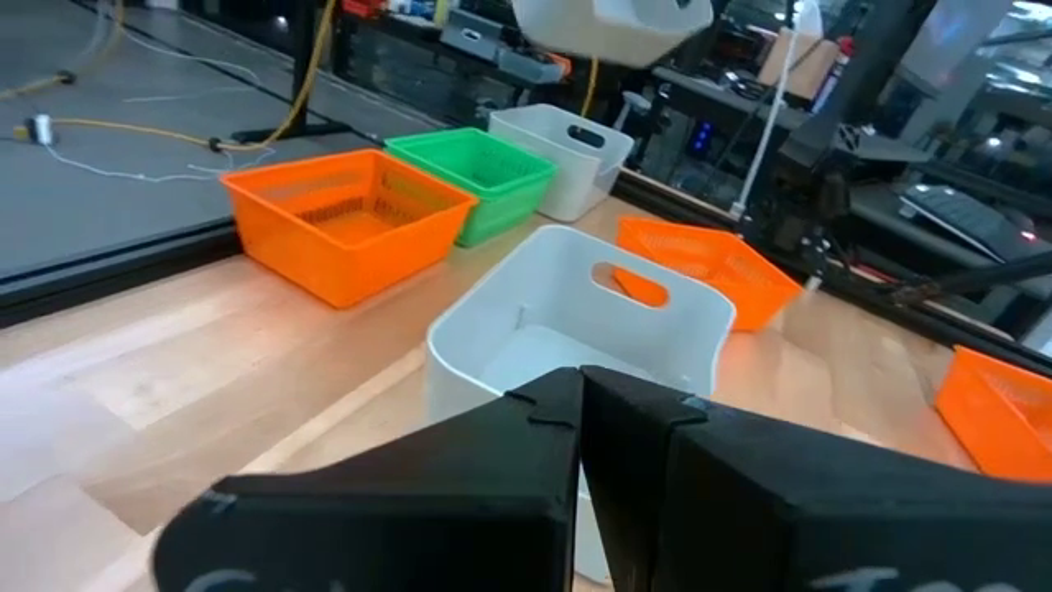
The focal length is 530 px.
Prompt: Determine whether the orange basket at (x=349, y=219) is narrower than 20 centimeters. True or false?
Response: True

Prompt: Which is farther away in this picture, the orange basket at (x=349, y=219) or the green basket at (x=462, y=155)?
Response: My answer is the green basket.

